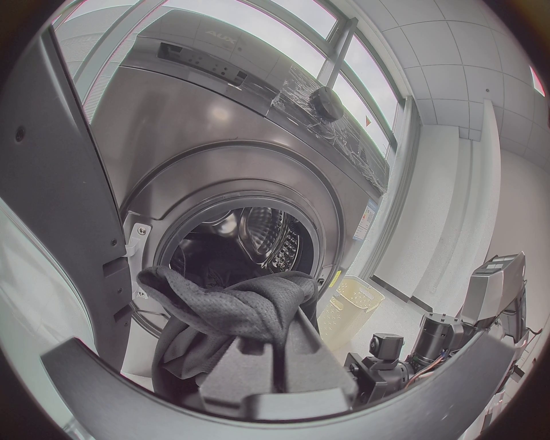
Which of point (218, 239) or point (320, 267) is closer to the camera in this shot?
point (320, 267)

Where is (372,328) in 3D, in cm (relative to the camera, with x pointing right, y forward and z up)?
(75.8, 86.8, -85.3)

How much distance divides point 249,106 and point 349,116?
0.663 ft

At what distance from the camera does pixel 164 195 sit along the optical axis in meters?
0.16

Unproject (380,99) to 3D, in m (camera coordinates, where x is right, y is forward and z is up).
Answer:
(1.303, 1.266, 1.482)

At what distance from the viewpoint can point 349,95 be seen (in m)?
1.08

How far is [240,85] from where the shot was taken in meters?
0.14

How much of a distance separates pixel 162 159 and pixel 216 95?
0.10 m

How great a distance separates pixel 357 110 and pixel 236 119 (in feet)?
5.54

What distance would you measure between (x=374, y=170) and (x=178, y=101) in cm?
38.6

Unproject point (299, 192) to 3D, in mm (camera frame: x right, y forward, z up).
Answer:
(40, 245, 46)

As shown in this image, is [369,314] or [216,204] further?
[369,314]

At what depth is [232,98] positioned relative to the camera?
146 millimetres

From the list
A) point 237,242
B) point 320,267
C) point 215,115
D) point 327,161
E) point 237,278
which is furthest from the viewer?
point 237,242

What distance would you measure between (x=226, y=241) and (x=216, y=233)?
0.148 feet

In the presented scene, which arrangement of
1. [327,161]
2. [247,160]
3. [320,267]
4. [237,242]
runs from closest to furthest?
[247,160] < [327,161] < [320,267] < [237,242]

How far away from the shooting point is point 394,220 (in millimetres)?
1729

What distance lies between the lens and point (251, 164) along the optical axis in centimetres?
19.4

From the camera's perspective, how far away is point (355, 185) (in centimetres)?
29.0

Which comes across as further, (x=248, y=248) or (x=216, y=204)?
(x=248, y=248)

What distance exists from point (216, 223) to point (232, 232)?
0.07m

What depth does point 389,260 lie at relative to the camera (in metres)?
1.83

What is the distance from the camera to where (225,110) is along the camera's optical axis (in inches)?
5.92
